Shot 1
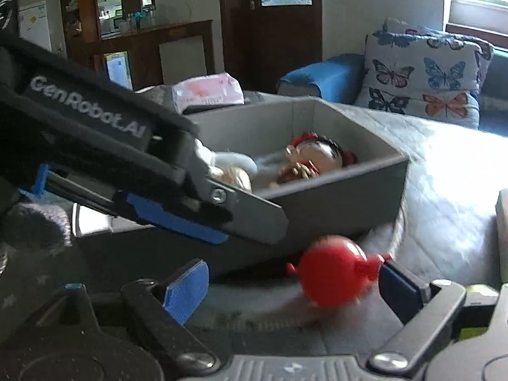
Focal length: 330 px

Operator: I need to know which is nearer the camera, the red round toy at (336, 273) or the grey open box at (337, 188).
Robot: red round toy
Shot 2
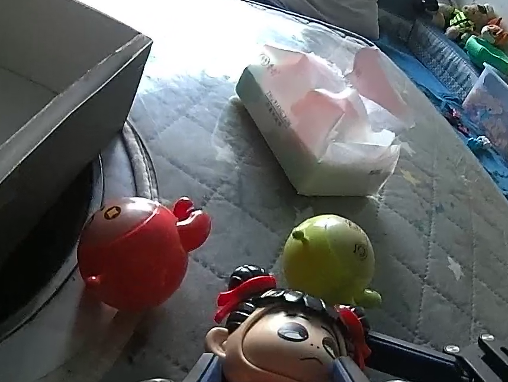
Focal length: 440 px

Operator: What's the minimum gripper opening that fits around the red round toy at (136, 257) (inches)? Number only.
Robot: 1.8
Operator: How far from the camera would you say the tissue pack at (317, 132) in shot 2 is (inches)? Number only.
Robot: 11.1
